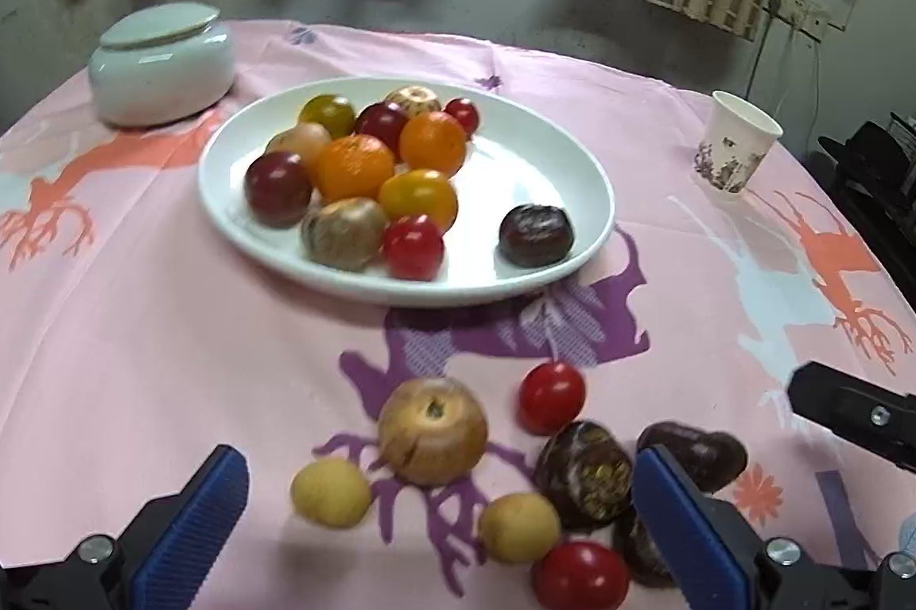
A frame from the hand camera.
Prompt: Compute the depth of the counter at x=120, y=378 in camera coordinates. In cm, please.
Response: Approximately 18.3 cm.

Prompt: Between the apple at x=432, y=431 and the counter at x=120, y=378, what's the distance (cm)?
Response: 14.1 cm or so.

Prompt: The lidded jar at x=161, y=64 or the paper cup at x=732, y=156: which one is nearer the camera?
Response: The lidded jar, I think.

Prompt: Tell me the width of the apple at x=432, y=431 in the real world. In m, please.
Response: Close to 0.040 m.

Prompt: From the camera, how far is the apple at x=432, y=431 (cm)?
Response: The apple at x=432, y=431 sits about 16.5 cm away.

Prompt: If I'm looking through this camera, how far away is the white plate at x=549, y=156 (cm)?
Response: Looks like 33.9 cm.

